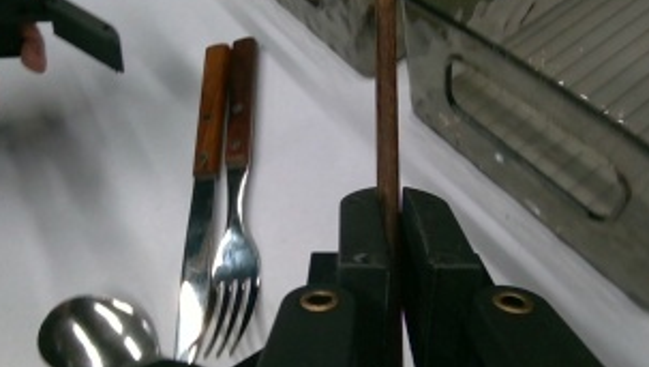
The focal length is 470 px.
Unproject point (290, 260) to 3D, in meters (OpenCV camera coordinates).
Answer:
(-0.016, 0.036, 0.218)

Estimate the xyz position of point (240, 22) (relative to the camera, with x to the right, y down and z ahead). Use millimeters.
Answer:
(-58, -112, 329)

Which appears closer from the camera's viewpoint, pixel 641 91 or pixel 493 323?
pixel 493 323

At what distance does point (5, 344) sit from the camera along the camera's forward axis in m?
0.231

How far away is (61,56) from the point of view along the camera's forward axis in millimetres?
354

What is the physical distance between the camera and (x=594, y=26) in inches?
9.96

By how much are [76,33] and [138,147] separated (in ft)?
0.233

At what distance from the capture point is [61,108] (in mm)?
321

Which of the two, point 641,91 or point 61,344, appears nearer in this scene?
point 61,344

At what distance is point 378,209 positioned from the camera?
92 mm

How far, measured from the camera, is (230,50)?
30.0cm

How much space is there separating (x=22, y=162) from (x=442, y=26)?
27.0 cm

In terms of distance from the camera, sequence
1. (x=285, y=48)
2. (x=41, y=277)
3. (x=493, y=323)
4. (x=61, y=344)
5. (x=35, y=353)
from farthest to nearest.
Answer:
1. (x=285, y=48)
2. (x=41, y=277)
3. (x=35, y=353)
4. (x=61, y=344)
5. (x=493, y=323)

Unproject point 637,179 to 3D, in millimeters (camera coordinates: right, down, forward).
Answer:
(94, -1, 135)

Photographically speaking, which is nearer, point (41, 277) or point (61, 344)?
point (61, 344)

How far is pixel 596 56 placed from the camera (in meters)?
0.241

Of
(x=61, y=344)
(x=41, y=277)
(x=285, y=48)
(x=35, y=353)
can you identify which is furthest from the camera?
(x=285, y=48)

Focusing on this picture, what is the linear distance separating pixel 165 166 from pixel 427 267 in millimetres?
227

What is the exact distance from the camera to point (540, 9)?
264 millimetres

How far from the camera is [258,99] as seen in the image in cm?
28.2

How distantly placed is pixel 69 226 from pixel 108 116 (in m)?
0.080

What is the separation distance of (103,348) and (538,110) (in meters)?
0.199

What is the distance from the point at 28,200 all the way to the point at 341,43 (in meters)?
0.206
